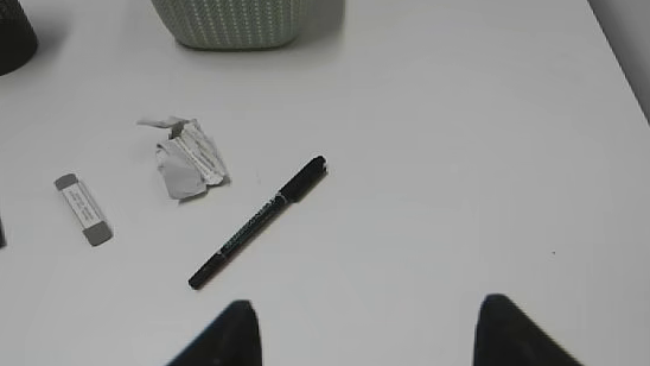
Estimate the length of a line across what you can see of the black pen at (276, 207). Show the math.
Real span ≈ 13.4 cm
Endpoints: (194, 288), (324, 161)
Span in pixels = √((324 - 194)² + (288 - 161)²) = 182 px
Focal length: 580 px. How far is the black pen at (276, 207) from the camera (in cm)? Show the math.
Depth = focal length · real span / span in pixels = 580 · 13.4 / 182 = 42.7 cm
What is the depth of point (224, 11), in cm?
49.2
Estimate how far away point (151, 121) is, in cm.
44.3
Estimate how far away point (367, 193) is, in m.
0.44
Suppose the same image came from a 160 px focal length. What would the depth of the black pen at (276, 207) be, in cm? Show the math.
Depth = focal length · real span / span in pixels = 160 · 13.4 / 182 = 11.8 cm
